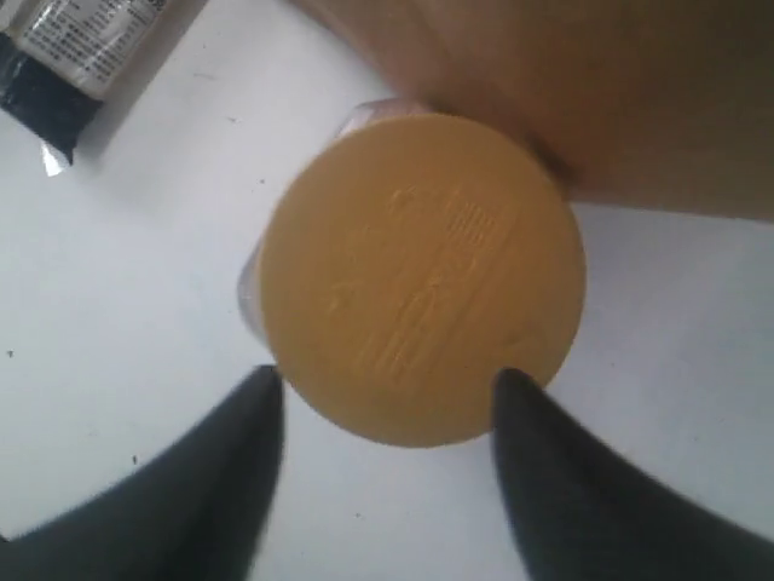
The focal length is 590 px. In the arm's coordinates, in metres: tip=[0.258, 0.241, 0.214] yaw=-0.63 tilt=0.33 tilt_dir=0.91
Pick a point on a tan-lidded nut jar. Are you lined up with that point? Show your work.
Tan-lidded nut jar: at (425, 272)
Going straight down, the gripper lands at: (380, 389)
Error right in the image ≈ 0.010 m
Error up in the image ≈ 0.030 m
Image right, in the arm's axes = (cos(yaw), sin(yaw)) = (cos(-0.63), sin(-0.63)) = (0.808, -0.589)
Image up, in the arm's axes = (-sin(yaw), cos(yaw)) = (0.589, 0.808)
Move = error right · image right + error up · image up = 0.010 · (0.808, -0.589) + 0.030 · (0.589, 0.808) = (0.026, 0.018) m
Goal = tip + move = (0.258, 0.241) + (0.026, 0.018) = (0.284, 0.259) m
Length of the move = √(0.026² + 0.018²) = 0.032 m
Lined up (within 0.02 m)? 0.032 ≥ 0.02, so no
